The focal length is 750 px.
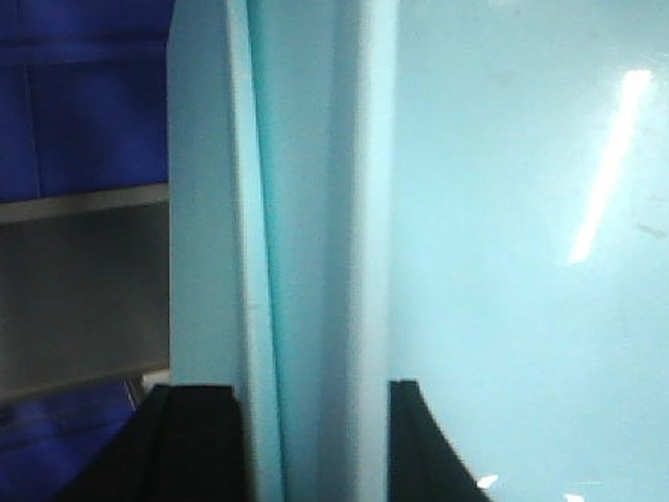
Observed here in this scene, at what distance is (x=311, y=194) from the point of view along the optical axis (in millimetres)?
111

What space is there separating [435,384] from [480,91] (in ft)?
0.276

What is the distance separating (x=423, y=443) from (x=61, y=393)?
0.474m

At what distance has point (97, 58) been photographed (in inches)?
22.19

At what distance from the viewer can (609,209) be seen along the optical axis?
8.98 inches

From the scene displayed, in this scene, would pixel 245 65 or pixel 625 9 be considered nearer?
pixel 245 65

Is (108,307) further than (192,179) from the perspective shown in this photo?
Yes

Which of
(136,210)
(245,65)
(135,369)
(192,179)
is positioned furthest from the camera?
(136,210)

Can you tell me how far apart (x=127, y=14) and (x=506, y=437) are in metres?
0.461

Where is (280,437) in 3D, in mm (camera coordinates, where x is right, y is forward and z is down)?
(-8, 107, 26)

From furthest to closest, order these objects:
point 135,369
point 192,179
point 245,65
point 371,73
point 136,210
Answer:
point 136,210 → point 135,369 → point 192,179 → point 245,65 → point 371,73

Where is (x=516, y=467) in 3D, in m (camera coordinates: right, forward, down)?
(0.051, 0.219, 0.061)

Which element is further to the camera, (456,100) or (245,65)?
(456,100)

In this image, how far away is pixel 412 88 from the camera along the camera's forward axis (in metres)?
0.211

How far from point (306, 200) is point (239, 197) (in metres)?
0.015

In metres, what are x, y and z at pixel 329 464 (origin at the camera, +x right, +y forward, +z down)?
(-0.001, 0.097, 0.027)

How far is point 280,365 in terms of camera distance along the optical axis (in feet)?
0.371

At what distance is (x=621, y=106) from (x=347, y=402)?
0.172 m

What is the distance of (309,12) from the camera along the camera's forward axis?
0.376ft

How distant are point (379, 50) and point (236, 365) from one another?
0.176 ft

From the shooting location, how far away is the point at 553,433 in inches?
8.75

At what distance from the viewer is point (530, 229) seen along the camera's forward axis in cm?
22.0

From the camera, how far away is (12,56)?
1.767 ft
